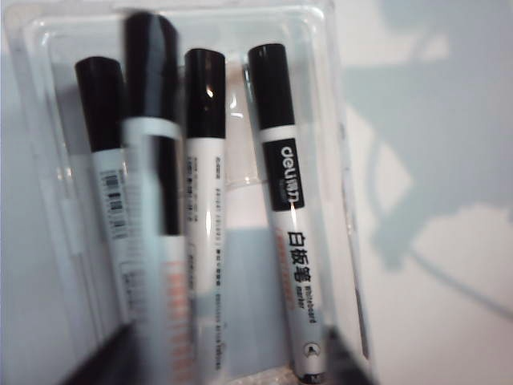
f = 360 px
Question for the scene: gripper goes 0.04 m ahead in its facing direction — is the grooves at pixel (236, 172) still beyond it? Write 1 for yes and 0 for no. 1
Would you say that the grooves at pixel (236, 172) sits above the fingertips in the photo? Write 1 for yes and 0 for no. 1
